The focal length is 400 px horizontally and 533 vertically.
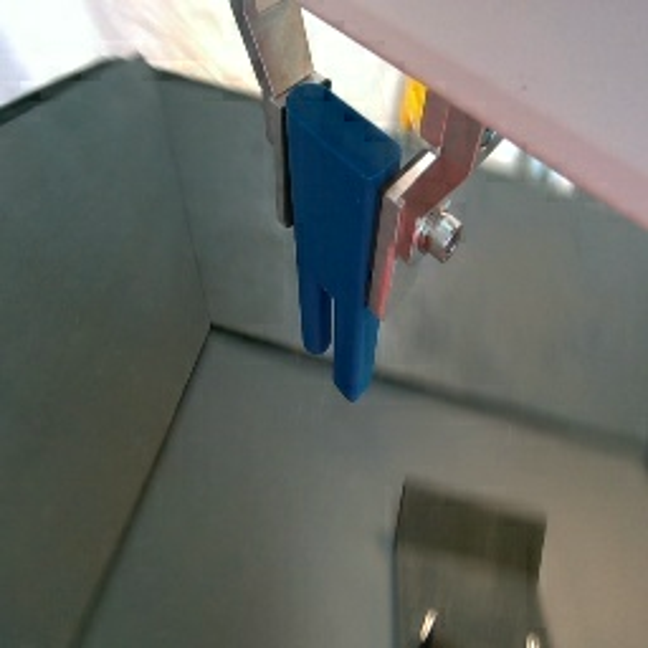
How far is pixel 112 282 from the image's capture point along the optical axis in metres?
0.332

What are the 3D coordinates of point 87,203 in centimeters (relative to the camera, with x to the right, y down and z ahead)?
(-19.2, -7.7, 33.0)

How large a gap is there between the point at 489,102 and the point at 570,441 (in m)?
0.457

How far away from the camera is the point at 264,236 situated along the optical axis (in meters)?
0.439

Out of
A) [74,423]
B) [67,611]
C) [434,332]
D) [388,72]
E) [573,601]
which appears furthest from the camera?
[388,72]

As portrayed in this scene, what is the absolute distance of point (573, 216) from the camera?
0.454 metres

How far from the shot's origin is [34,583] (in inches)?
9.15

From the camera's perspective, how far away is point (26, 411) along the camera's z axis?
252 millimetres

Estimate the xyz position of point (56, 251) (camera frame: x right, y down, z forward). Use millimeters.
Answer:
(-196, -42, 296)

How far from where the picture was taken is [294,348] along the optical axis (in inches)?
17.06

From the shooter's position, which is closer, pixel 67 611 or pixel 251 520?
pixel 67 611

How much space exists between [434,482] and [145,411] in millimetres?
262

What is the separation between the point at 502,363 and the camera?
0.438 metres

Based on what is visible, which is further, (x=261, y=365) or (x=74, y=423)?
(x=261, y=365)

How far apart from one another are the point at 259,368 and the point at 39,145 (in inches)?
9.34

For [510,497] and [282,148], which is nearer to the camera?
[282,148]

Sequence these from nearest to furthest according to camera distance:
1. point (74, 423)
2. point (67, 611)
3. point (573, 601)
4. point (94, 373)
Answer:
point (67, 611) → point (74, 423) → point (94, 373) → point (573, 601)

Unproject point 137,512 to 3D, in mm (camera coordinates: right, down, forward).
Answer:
(-139, 108, 306)

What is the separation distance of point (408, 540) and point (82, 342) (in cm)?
27.9

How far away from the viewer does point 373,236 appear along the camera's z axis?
0.380 feet

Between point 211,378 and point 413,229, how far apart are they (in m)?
0.326

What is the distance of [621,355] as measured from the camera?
44.5 centimetres

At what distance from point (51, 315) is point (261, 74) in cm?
24.0
